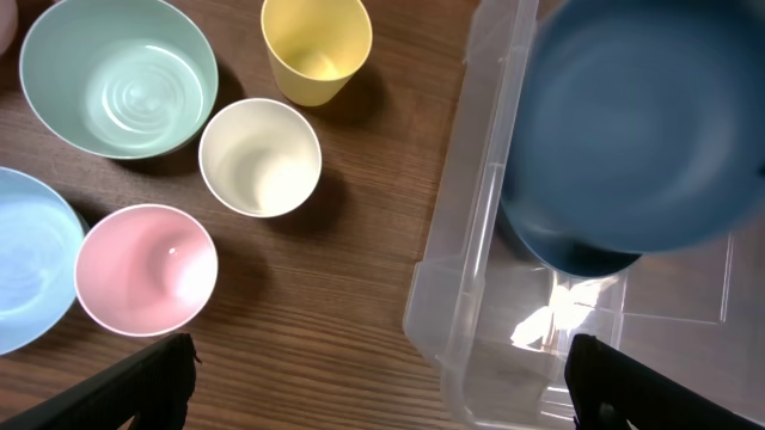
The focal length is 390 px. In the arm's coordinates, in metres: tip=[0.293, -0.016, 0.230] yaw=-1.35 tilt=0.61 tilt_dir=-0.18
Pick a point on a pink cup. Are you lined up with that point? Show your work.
Pink cup: at (147, 260)
Where the gripper would land if lowered straight down: (306, 282)
Offset right in the image ≈ -0.121 m
Offset up in the image ≈ 0.018 m
Image right, in the arm's axes = (cos(yaw), sin(yaw)) = (cos(-1.35), sin(-1.35)) = (0.219, -0.976)
Image up, in the arm's axes = (-sin(yaw), cos(yaw)) = (0.976, 0.219)
Move = offset right × image right + offset up × image up = -0.121 × (0.219, -0.976) + 0.018 × (0.976, 0.219) = (-0.009, 0.122) m
Goal = tip + move = (0.293, -0.016) + (-0.009, 0.122) = (0.284, 0.106) m
Distance to move = √((-0.009)² + 0.122²) = 0.122 m
Lined up (within 0.02 m)? 0.122 ≥ 0.02, so no
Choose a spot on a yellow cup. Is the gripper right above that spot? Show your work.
Yellow cup: at (317, 30)
Where the gripper would land if lowered straight down: (306, 282)
Offset right in the image ≈ 0.001 m
Offset up in the image ≈ 0.209 m
Image right, in the arm's axes = (cos(yaw), sin(yaw)) = (cos(-1.35), sin(-1.35)) = (0.219, -0.976)
Image up, in the arm's axes = (-sin(yaw), cos(yaw)) = (0.976, 0.219)
Move = offset right × image right + offset up × image up = 0.001 × (0.219, -0.976) + 0.209 × (0.976, 0.219) = (0.204, 0.045) m
Goal = tip + move = (0.293, -0.016) + (0.204, 0.045) = (0.497, 0.029) m
Distance to move = √(0.204² + 0.045²) = 0.209 m
Lined up (within 0.02 m)? 0.209 ≥ 0.02, so no
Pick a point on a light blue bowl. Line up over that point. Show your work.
Light blue bowl: at (41, 225)
Where the gripper would land if lowered straight down: (306, 282)
Offset right in the image ≈ -0.194 m
Offset up in the image ≈ 0.044 m
Image right, in the arm's axes = (cos(yaw), sin(yaw)) = (cos(-1.35), sin(-1.35)) = (0.219, -0.976)
Image up, in the arm's axes = (-sin(yaw), cos(yaw)) = (0.976, 0.219)
Move = offset right × image right + offset up × image up = -0.194 × (0.219, -0.976) + 0.044 × (0.976, 0.219) = (0.000, 0.199) m
Goal = tip + move = (0.293, -0.016) + (0.000, 0.199) = (0.293, 0.183) m
Distance to move = √(0.000² + 0.199²) = 0.199 m
Lined up to begin with (within 0.02 m)? 0.199 ≥ 0.02, so no
